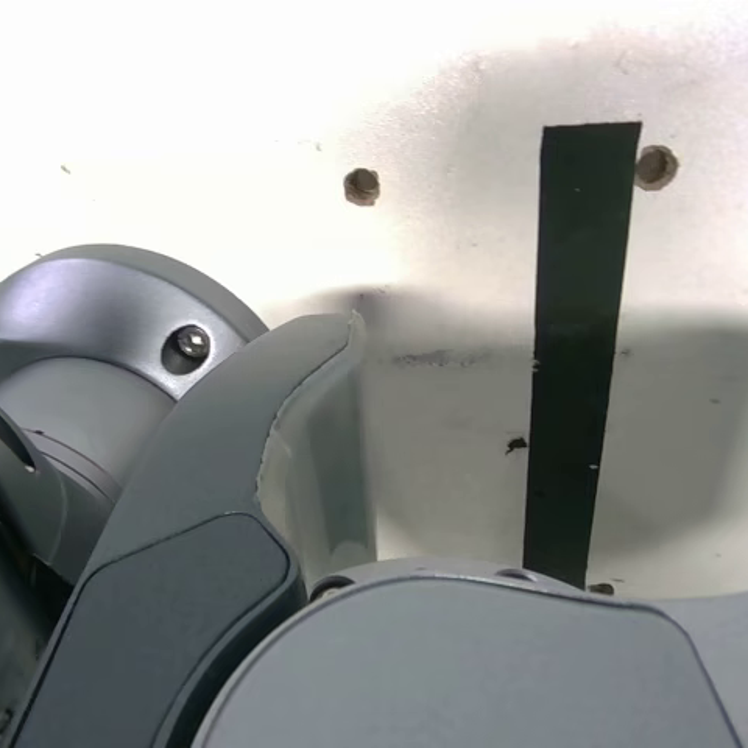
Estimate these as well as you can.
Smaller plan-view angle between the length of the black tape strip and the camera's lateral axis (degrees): 85
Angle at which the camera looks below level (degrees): 57
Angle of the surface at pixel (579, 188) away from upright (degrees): 89
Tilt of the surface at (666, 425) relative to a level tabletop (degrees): 0
